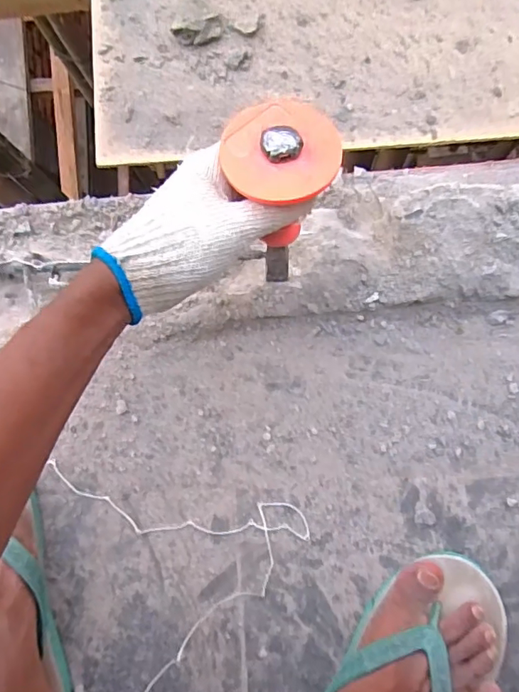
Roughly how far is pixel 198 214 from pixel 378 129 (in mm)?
368

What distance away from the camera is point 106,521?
49.3 cm

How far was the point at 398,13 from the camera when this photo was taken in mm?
599

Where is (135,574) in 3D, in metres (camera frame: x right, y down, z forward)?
(-0.117, 0.215, 0.489)

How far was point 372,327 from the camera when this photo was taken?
0.482 metres

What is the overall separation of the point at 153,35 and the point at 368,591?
655mm

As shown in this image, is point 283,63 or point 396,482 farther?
point 283,63

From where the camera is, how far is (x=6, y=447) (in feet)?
0.897

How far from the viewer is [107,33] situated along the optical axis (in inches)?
24.74

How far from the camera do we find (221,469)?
1.607 feet

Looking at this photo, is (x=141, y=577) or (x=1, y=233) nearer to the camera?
(x=141, y=577)

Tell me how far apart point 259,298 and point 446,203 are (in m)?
0.188

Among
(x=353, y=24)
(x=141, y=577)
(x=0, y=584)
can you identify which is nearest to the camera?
(x=0, y=584)

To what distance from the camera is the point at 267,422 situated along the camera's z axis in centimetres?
48.9

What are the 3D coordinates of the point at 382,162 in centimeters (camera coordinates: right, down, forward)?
(25.9, -38.7, 109.6)

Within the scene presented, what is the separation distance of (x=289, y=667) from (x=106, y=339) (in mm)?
349

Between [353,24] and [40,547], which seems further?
[353,24]

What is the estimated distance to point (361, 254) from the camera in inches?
18.77

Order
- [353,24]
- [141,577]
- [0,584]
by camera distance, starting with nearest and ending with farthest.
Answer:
[0,584]
[141,577]
[353,24]

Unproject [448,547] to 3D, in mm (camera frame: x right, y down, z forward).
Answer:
(170, 180, 465)

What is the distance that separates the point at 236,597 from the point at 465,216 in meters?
0.403

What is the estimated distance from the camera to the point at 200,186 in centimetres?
33.6

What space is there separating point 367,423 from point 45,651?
0.355 metres
